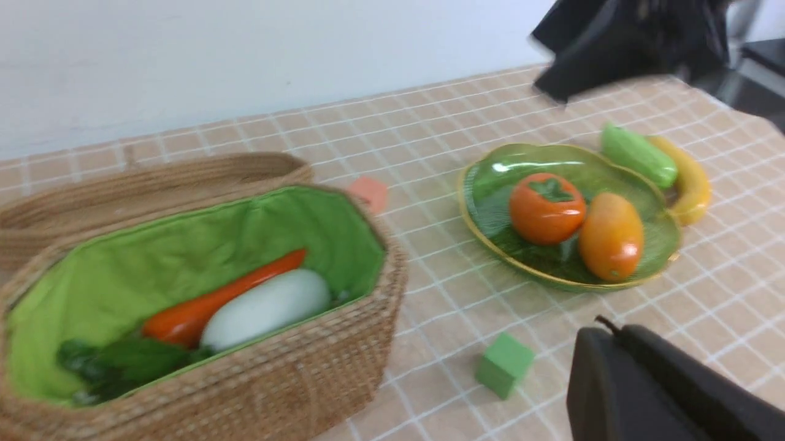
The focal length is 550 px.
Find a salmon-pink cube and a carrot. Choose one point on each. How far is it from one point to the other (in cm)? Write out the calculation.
Salmon-pink cube: pixel (366, 187), depth ≈ 61.9 cm
Carrot: pixel (175, 325), depth ≈ 43.6 cm
Offset across the image ≈ 18.5 cm
Depth offset = 61.9 - 43.6 = 18.3 cm
Total distance = sqrt(offset across the image^2 + depth offset^2) = sqrt(18.5^2 + 18.3^2) = 26.0 cm
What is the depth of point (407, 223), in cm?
66.4
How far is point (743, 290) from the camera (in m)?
0.65
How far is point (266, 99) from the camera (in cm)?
80.4
